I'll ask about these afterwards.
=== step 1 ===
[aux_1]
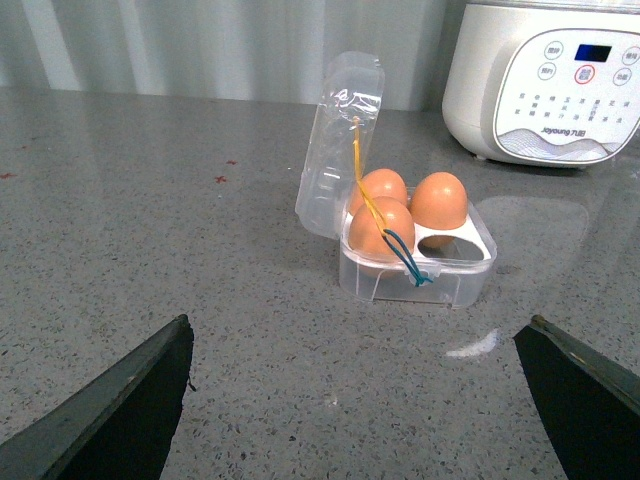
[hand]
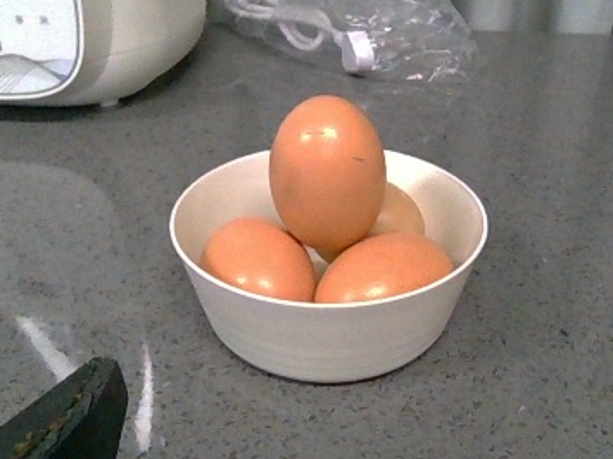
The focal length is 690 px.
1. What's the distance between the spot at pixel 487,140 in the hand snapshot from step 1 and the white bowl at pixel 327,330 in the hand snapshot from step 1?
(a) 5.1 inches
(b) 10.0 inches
(b)
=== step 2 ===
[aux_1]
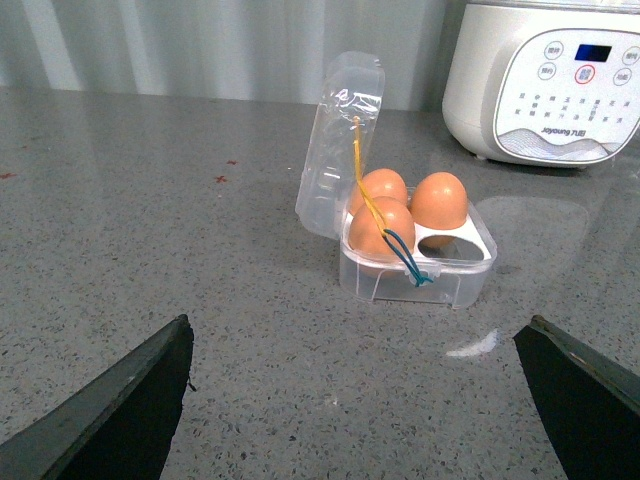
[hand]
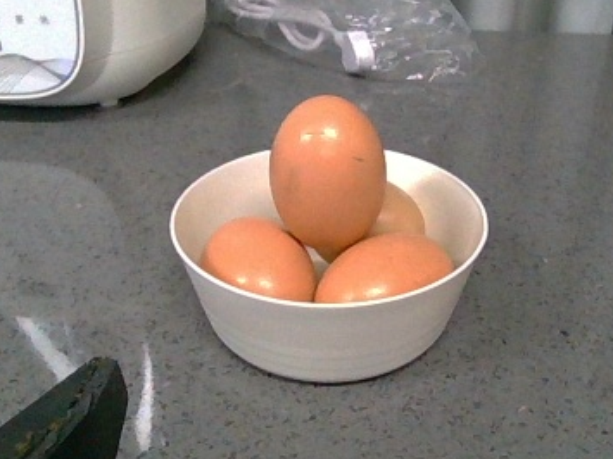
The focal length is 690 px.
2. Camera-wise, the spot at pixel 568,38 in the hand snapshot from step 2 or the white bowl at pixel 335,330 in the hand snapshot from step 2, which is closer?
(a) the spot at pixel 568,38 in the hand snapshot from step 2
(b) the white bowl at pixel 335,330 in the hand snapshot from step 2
(b)
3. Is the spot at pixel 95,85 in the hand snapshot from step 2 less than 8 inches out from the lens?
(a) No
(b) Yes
(a)
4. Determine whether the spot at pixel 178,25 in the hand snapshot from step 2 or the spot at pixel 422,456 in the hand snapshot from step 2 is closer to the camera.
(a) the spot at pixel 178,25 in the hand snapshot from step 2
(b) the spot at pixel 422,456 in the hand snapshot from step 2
(b)
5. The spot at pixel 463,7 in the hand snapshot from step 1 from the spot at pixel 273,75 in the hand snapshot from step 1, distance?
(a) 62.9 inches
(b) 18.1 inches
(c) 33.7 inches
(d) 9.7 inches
(d)
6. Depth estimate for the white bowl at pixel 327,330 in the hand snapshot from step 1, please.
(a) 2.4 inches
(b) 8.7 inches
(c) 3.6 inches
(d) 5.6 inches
(b)
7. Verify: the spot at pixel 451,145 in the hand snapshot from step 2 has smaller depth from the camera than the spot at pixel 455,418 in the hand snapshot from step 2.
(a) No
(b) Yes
(a)
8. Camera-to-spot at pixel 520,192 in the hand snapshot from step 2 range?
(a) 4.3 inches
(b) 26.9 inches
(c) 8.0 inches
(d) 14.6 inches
(d)
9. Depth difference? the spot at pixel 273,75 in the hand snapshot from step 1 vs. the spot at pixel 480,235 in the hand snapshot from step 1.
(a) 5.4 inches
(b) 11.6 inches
(b)
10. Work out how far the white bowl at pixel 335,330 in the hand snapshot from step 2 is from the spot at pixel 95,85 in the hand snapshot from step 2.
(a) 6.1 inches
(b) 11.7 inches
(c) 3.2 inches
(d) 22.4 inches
(b)
